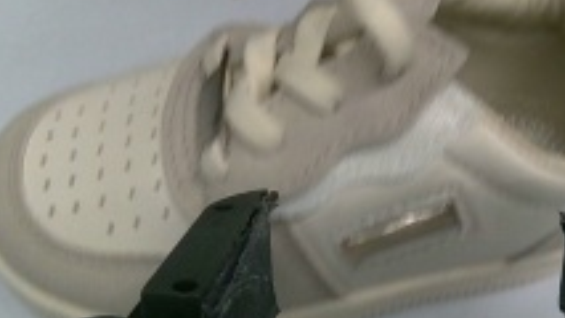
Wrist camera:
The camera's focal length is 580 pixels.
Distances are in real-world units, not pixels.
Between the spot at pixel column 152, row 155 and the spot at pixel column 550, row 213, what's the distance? 8.7 cm
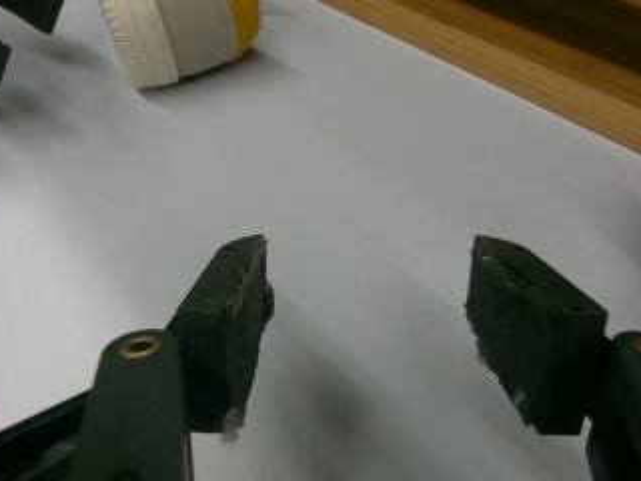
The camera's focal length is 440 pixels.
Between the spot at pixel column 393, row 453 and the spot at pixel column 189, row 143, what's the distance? 15.6 cm
